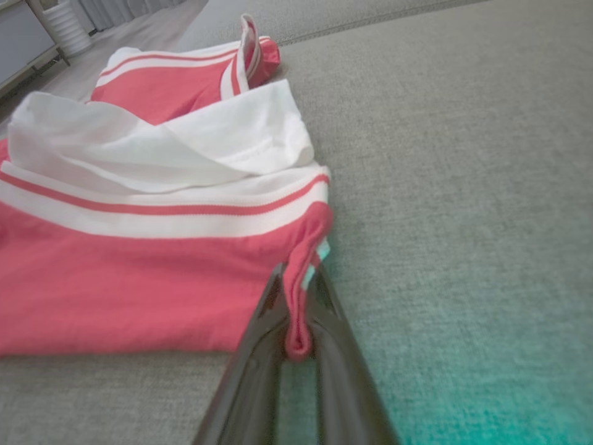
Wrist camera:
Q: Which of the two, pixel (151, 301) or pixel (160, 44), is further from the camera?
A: pixel (160, 44)
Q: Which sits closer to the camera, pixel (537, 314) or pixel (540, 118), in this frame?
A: pixel (537, 314)
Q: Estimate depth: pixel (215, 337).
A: 0.087 m
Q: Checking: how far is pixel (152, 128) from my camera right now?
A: 0.131 m
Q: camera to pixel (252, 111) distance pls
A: 0.135 m
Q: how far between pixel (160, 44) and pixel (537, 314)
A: 2.512 m
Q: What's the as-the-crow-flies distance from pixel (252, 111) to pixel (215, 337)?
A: 0.095 m
